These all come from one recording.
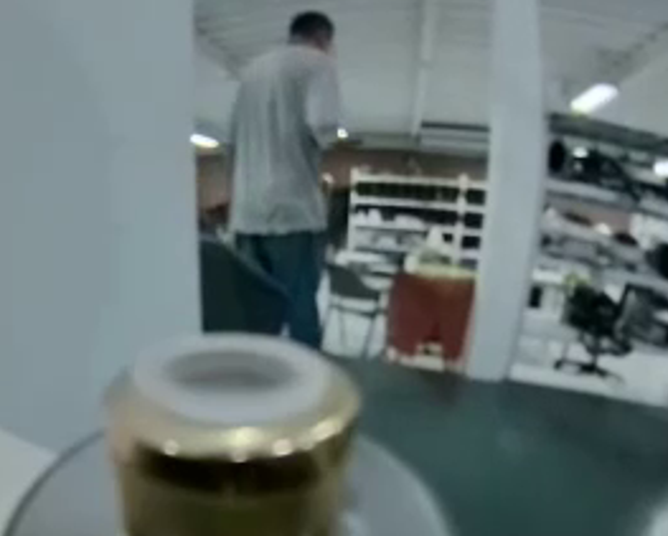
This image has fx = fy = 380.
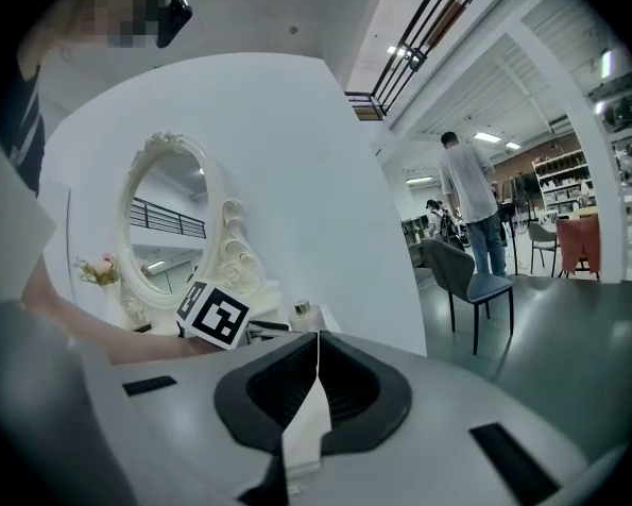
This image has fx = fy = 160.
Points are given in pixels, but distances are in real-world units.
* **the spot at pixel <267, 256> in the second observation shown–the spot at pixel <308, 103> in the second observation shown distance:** 2.2 ft
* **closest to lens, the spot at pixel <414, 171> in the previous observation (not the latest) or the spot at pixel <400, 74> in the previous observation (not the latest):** the spot at pixel <400, 74> in the previous observation (not the latest)
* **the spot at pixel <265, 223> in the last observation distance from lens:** 1.7 ft
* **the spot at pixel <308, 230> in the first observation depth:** 4.8 ft
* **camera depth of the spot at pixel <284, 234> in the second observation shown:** 1.7 ft
